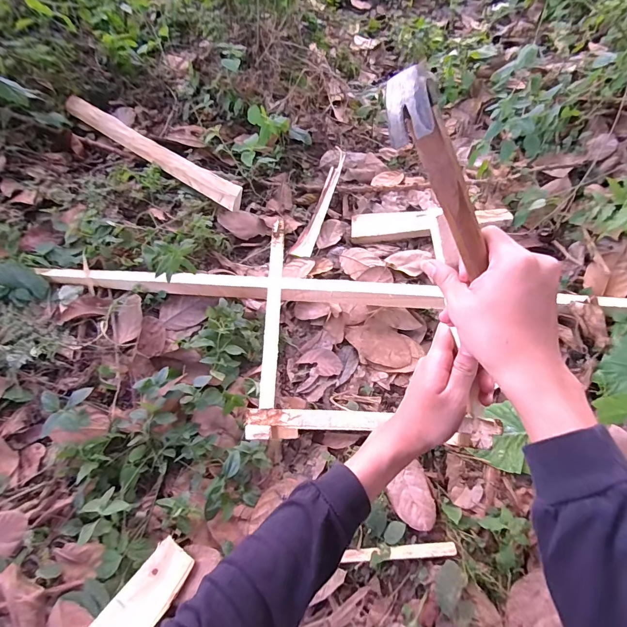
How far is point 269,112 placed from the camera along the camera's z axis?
2.999 feet

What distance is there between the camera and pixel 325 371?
711mm

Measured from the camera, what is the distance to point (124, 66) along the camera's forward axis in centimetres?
107.3

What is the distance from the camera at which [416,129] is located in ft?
0.772

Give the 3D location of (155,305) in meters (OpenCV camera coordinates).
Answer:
(-0.306, -0.015, 0.732)

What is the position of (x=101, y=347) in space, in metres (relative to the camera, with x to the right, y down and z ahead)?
(-0.384, 0.061, 0.686)

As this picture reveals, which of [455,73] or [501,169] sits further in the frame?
[455,73]

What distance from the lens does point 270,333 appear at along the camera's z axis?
46.5 cm

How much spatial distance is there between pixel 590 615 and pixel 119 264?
828 millimetres

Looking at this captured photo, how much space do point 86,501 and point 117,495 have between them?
0.193 ft

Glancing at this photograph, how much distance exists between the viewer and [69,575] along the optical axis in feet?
1.756

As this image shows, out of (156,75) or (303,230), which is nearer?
(303,230)

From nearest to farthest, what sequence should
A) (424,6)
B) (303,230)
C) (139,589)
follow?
(139,589), (303,230), (424,6)

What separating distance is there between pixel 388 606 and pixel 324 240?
26.65 inches

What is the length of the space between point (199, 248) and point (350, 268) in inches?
12.80

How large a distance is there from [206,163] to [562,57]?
3.385 ft

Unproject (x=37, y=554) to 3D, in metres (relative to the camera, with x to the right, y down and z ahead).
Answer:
(-0.397, 0.346, 0.544)

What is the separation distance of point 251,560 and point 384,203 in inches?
32.25

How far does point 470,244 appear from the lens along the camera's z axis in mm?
287

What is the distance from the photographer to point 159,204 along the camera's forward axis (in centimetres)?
86.4

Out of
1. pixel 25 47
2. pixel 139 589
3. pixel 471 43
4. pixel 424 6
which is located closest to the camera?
pixel 139 589

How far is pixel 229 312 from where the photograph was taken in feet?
2.238

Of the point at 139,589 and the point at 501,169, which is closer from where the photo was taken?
the point at 139,589
